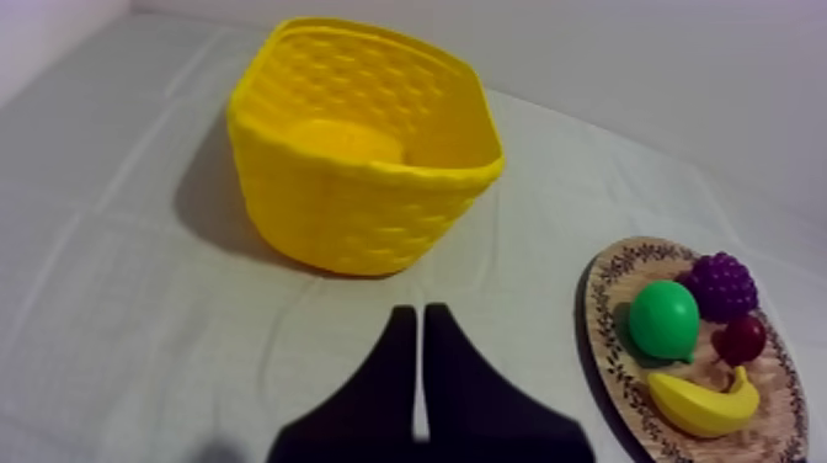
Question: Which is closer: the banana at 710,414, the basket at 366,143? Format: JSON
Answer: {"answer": "banana"}

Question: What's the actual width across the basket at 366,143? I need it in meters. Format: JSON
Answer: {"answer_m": 0.179}

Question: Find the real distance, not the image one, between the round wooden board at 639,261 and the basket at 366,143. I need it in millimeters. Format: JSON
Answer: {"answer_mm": 322}

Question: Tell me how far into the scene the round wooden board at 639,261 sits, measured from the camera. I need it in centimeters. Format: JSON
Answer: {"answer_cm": 48.4}

